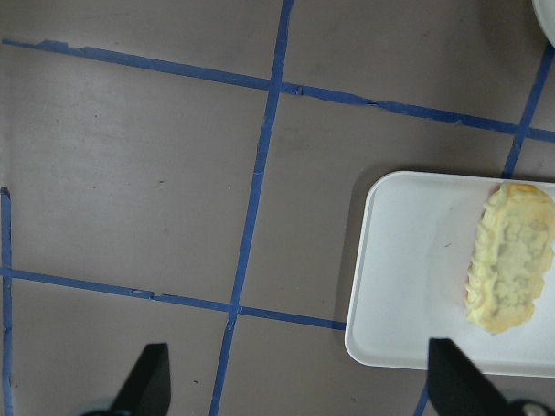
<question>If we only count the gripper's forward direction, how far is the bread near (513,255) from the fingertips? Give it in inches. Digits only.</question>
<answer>9.1</answer>
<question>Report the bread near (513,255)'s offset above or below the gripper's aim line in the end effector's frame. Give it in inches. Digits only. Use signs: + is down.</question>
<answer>0.9</answer>
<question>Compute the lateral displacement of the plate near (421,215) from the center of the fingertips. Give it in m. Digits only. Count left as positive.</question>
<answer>-0.144</answer>
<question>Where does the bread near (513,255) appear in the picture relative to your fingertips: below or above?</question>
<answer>above</answer>
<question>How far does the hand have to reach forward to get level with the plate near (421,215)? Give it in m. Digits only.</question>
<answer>0.267</answer>
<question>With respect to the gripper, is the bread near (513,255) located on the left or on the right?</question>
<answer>right</answer>
